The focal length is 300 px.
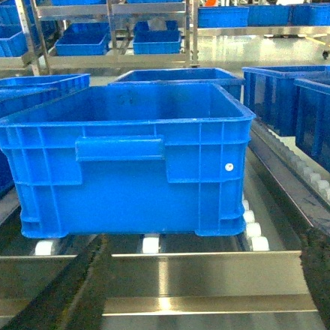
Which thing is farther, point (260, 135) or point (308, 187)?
point (260, 135)

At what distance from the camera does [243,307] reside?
0.367 meters

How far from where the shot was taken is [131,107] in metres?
0.776

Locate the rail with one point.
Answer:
(190, 276)

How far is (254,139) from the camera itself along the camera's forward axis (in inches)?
30.13

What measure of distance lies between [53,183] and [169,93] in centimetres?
45.3

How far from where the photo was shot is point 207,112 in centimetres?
76.8

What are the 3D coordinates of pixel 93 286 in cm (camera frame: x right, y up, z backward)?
(-1.9, -3.3, -8.1)

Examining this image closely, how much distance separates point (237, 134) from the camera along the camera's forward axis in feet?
1.161

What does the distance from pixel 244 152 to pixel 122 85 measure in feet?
1.582

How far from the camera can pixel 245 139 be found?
0.358 meters

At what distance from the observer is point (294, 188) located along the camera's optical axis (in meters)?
0.504

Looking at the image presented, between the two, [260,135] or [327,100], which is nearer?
[327,100]

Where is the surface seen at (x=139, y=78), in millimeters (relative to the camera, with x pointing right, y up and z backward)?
(-95, 319, -1124)

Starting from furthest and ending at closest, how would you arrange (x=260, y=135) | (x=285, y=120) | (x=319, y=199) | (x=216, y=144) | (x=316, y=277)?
(x=260, y=135) > (x=285, y=120) > (x=319, y=199) > (x=216, y=144) > (x=316, y=277)

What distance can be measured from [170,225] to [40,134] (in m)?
0.201

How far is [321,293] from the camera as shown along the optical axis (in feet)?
0.283

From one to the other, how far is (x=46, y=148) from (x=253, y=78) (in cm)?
85.8
